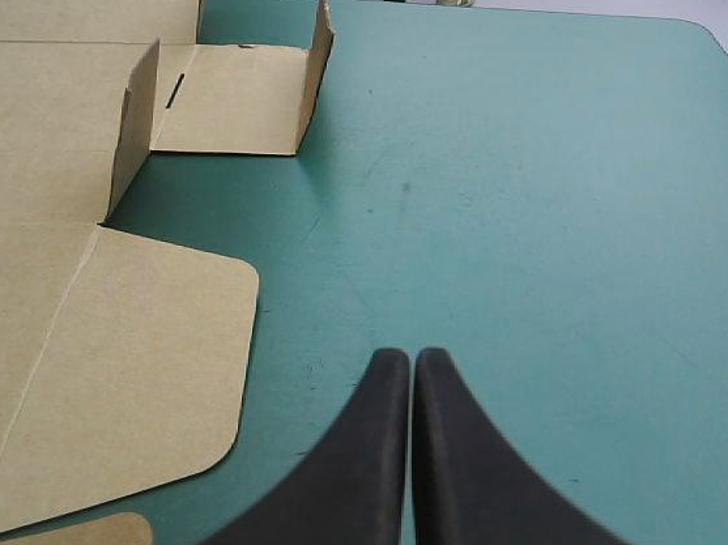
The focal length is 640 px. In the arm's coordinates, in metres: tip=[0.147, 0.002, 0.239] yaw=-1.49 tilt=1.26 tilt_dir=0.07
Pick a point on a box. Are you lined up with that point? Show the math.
Box: at (106, 348)
Where the gripper would land, going straight down: below the image
Gap right in the image ~ -0.147 m
Gap up in the image ~ 0.139 m
Image right, in the arm's axes = (cos(yaw), sin(yaw)) = (cos(-1.49), sin(-1.49)) = (0.081, -0.997)
Image up, in the arm's axes = (-sin(yaw), cos(yaw)) = (0.997, 0.081)
Move = gap right * image right + gap up * image up = -0.147 * (0.081, -0.997) + 0.139 * (0.997, 0.081) = (0.127, 0.158) m
Goal = tip + move = (0.147, 0.002) + (0.127, 0.158) = (0.274, 0.160) m
Length of the move = sqrt(0.127**2 + 0.158**2) = 0.203 m
Lined up (within 0.02 m)? 0.203 >= 0.02, so no
